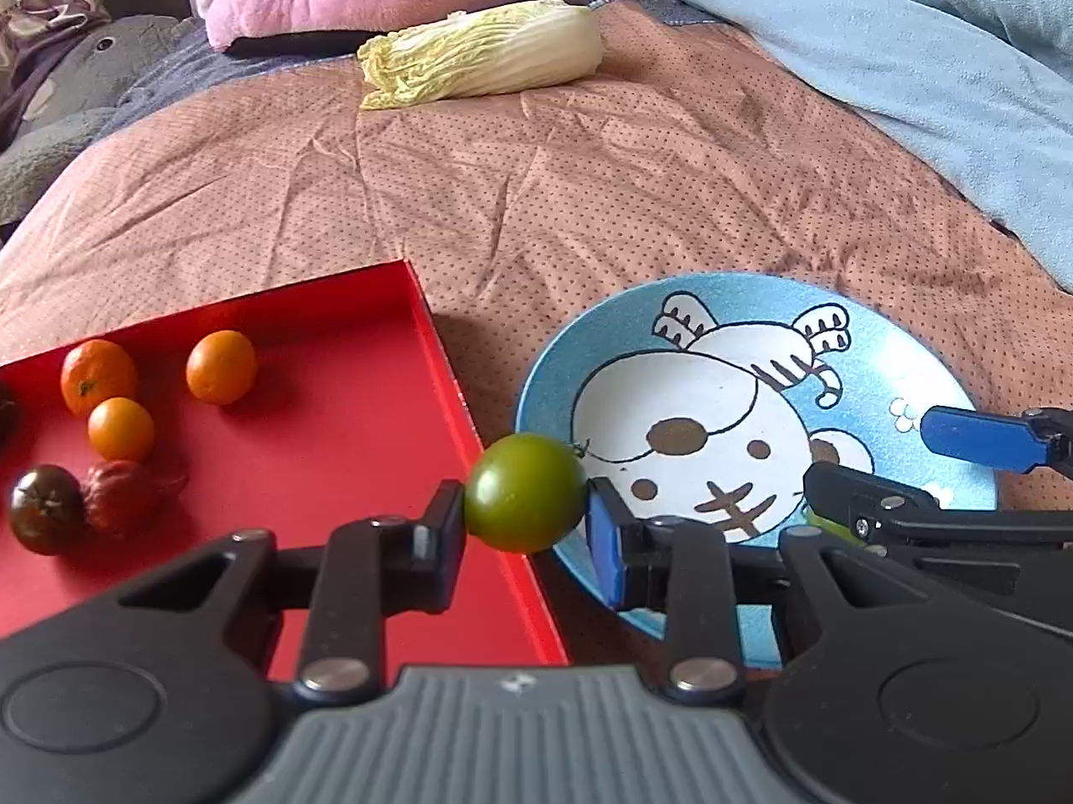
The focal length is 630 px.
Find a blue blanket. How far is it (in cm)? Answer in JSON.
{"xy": [1016, 51], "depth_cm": 36.7}
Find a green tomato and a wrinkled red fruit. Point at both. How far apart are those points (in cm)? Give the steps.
Green tomato: pixel (528, 486), depth ≈ 14.0 cm
Wrinkled red fruit: pixel (123, 494), depth ≈ 20.9 cm
Offset across the image ≈ 16.3 cm
Depth offset = 20.9 − 14.0 = 6.9 cm
Total distance = √(offset across the image² + depth offset²) = √(16.3² + 6.9²) = 17.7 cm
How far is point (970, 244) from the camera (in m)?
0.36
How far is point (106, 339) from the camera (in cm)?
26.7
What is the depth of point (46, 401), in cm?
26.7
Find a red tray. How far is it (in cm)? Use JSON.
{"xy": [353, 421], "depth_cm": 26.8}
